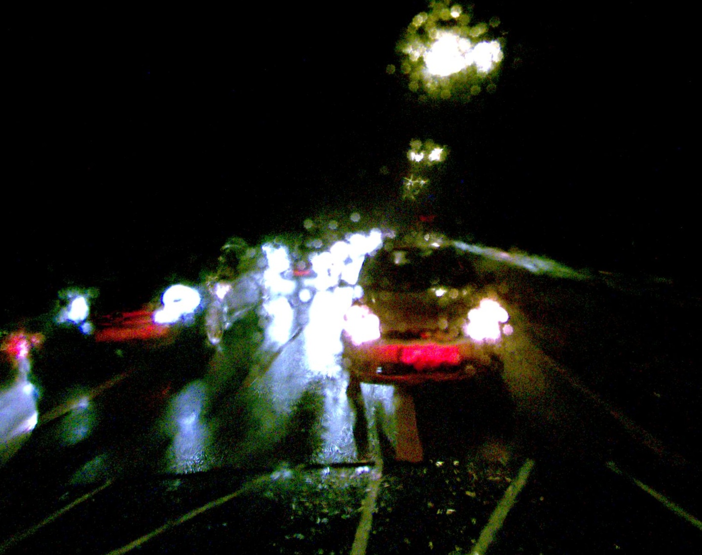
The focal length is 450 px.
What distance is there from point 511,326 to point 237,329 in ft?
16.0

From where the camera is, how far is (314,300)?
38.2 ft

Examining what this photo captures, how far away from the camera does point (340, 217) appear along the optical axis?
7414 cm

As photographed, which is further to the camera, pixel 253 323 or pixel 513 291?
pixel 513 291

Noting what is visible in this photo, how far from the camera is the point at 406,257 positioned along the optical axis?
18.7ft

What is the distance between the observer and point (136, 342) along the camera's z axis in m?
5.84

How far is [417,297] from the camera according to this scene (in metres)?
5.91

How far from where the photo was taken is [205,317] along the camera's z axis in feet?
21.1

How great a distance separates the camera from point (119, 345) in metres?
5.85

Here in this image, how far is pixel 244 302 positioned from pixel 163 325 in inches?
86.1

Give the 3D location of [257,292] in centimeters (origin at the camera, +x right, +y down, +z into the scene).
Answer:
(-179, 27, 880)

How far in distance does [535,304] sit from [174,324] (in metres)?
6.71

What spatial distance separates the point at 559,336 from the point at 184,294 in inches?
210

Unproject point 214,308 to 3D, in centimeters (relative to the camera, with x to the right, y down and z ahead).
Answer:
(-198, 44, 674)

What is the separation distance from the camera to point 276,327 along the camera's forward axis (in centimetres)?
854

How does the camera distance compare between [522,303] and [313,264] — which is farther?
[313,264]

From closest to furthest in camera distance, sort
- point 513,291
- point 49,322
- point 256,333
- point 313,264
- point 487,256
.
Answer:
1. point 49,322
2. point 256,333
3. point 513,291
4. point 313,264
5. point 487,256

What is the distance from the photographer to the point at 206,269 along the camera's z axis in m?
9.16

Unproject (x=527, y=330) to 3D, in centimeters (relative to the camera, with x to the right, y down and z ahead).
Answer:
(284, 86, 714)

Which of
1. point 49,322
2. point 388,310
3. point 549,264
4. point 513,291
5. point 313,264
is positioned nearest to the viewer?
point 388,310

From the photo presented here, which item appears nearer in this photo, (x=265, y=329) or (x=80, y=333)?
(x=80, y=333)

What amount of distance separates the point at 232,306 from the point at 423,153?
46402 mm

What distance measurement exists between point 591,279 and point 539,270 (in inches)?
117
